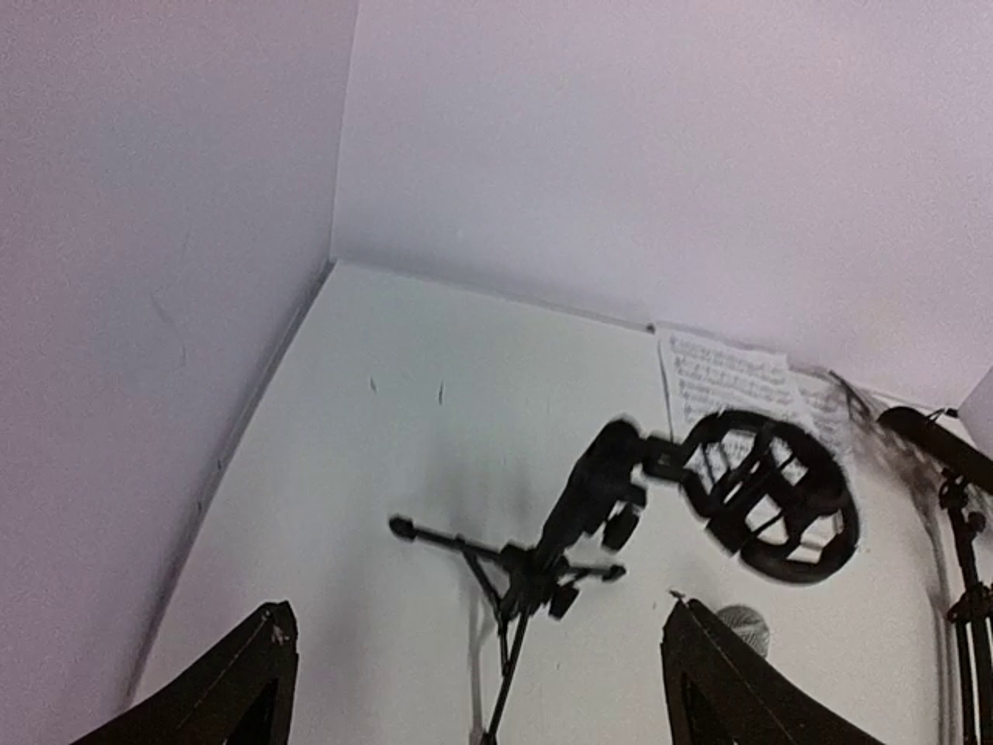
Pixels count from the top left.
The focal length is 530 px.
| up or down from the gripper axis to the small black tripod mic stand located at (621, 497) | Down. |
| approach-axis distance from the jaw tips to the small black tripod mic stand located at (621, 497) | 109 mm. |
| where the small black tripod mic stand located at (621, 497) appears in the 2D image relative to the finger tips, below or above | Above. |
